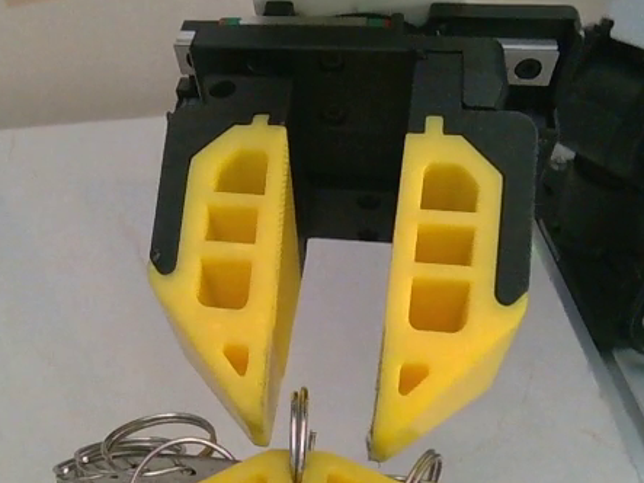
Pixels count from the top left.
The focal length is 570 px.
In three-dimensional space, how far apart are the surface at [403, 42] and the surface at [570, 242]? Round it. 33 centimetres
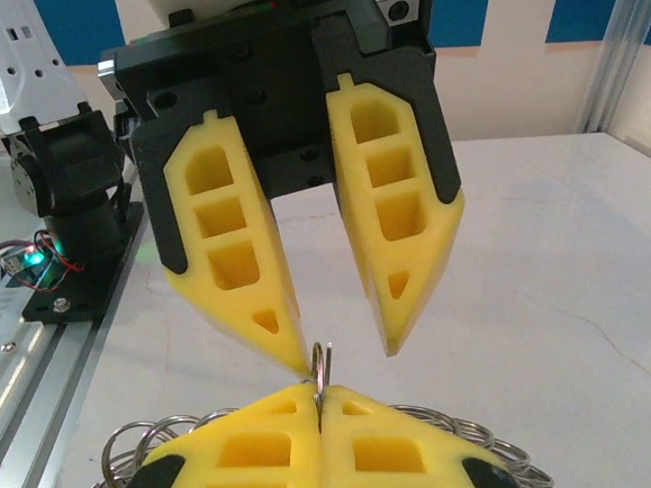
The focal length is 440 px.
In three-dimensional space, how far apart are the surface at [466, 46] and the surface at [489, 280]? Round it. 44 centimetres
